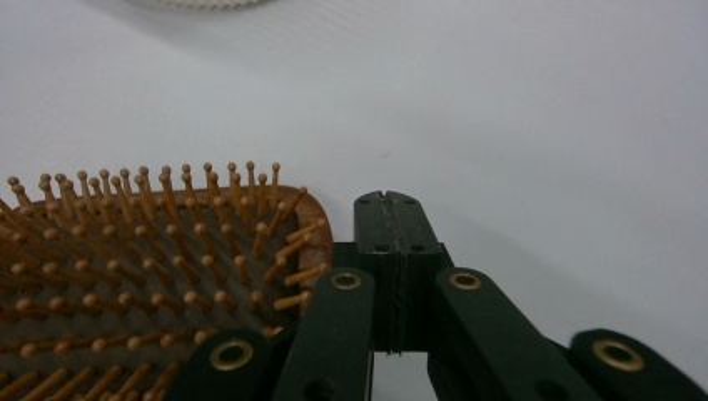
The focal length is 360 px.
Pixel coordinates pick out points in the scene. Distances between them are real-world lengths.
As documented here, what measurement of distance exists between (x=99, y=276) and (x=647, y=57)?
27.4 cm

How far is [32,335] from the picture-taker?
99 mm

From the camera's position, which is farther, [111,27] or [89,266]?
[111,27]

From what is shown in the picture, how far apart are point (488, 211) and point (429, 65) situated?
0.299 ft

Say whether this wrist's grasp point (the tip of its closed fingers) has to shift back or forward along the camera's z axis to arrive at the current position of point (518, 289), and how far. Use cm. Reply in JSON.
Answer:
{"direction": "forward", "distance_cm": 2.1}

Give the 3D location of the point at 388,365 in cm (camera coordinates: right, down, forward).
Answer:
(1.2, 5.5, 12.1)

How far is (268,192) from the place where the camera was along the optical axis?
12.4cm

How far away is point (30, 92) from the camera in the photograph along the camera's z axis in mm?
187

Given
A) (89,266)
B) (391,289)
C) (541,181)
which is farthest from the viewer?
(541,181)

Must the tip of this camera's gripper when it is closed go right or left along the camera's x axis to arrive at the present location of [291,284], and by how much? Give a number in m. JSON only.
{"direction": "left", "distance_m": 0.026}

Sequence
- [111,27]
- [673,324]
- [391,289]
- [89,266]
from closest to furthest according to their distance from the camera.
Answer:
[391,289] < [89,266] < [673,324] < [111,27]

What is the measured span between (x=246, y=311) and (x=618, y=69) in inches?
8.73

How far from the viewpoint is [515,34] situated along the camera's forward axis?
0.211 metres

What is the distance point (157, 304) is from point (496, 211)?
12.7cm

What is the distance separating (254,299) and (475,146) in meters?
0.121

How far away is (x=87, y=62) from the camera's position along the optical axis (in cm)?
19.9

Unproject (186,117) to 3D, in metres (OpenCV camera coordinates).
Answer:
(-0.082, -0.040, 0.178)

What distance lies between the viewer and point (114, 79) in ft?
0.629

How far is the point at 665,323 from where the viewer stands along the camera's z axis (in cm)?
12.7

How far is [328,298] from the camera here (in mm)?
65

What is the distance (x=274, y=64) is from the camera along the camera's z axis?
0.198 meters

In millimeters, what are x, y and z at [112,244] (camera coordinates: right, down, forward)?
(-75, 14, 113)

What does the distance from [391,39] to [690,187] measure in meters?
0.160

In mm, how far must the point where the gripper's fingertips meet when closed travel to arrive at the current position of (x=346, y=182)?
49

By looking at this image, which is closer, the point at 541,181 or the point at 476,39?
the point at 541,181

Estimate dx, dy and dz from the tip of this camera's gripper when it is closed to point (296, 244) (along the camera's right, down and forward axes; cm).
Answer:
(-2.5, 0.6, -0.9)

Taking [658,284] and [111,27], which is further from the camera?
[111,27]
